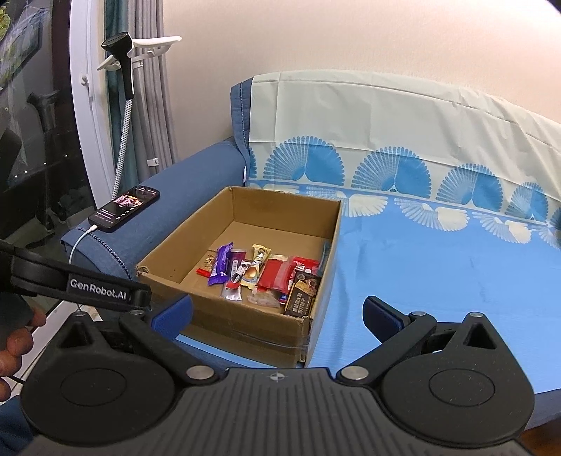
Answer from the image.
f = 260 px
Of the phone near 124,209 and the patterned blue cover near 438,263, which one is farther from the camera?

The patterned blue cover, I'd say.

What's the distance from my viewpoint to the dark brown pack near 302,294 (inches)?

That's 17.0 inches.

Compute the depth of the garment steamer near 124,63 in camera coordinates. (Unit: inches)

Maybe 26.1 inches.

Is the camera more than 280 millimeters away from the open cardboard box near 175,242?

yes

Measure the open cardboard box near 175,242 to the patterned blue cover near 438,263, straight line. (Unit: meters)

Roughly 0.602 meters.

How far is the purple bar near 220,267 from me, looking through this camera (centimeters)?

Depth: 50.2 centimeters.

